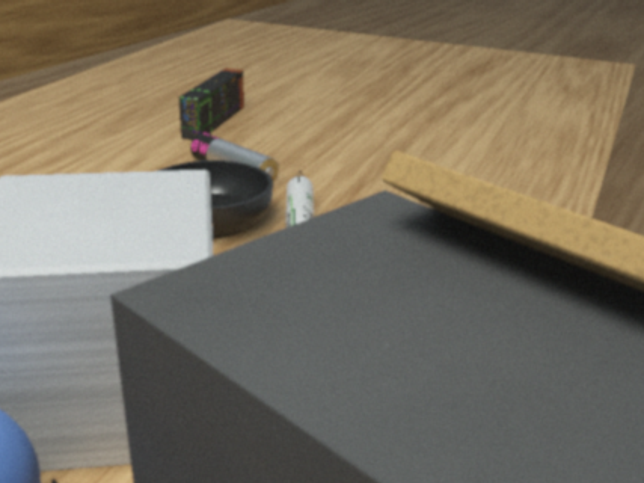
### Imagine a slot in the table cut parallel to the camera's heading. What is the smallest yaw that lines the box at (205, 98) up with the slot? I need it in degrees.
16

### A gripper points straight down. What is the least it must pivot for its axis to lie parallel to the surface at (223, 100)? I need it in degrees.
0

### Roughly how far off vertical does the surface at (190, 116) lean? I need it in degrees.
0

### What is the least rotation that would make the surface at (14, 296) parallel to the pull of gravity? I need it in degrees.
0

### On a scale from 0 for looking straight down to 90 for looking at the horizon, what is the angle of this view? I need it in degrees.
64

